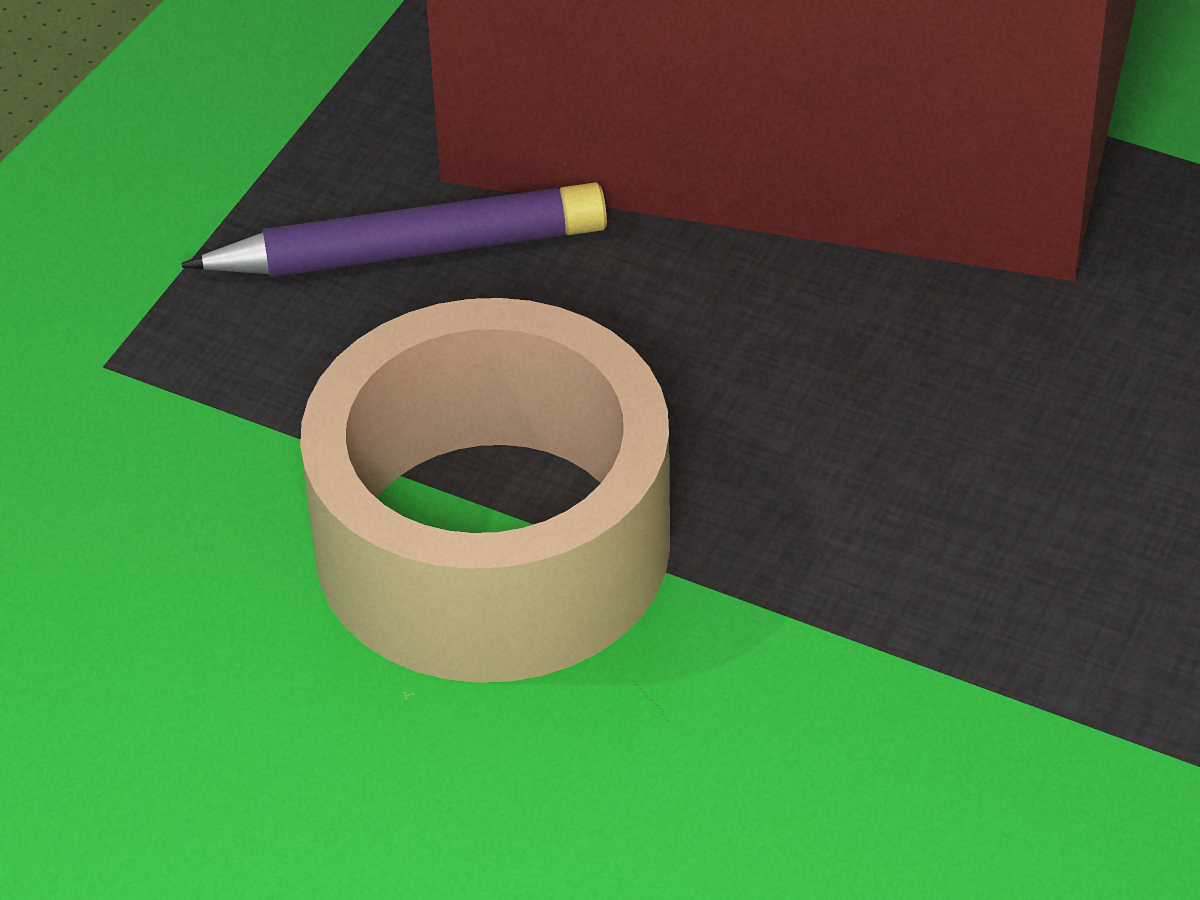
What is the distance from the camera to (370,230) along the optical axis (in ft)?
3.359

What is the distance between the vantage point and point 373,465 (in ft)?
3.144

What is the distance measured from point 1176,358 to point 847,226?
0.354ft

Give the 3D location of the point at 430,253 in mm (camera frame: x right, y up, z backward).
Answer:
(-52, 60, -1031)

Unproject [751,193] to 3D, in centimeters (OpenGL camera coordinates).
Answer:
(4.6, 7.8, -102.9)

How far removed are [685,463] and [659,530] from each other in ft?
0.173

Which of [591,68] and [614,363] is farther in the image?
[591,68]

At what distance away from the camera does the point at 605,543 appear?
2.948 ft

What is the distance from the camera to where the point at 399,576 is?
89.7 centimetres

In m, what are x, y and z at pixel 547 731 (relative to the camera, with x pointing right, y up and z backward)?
(-0.014, -0.076, -0.911)

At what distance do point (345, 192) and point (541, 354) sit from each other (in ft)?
0.442

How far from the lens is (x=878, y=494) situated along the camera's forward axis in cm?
96.6

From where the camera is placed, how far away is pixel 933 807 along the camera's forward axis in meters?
0.891

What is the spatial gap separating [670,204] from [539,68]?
62 mm

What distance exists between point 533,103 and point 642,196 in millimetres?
46

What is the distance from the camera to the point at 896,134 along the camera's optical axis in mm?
997

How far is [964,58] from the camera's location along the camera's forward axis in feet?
3.181

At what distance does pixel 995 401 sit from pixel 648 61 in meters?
0.144

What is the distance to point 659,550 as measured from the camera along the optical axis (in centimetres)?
93.3

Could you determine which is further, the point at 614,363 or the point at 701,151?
the point at 701,151

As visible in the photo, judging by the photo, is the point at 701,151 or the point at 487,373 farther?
the point at 701,151
